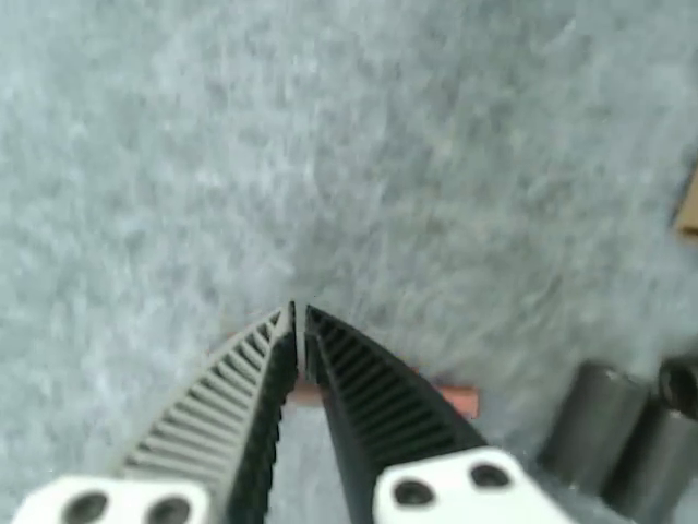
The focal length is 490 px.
Looking through the camera, the spot at x=505, y=137 is about 12.9 centimetres away.
The camera sees the spot at x=509, y=485 at a depth of 7.4 centimetres.
The z-distance from the camera to the spot at x=196, y=492 is 7.1 centimetres.
Seen from the camera, the spot at x=591, y=67 lies at a depth of 12.9 centimetres.
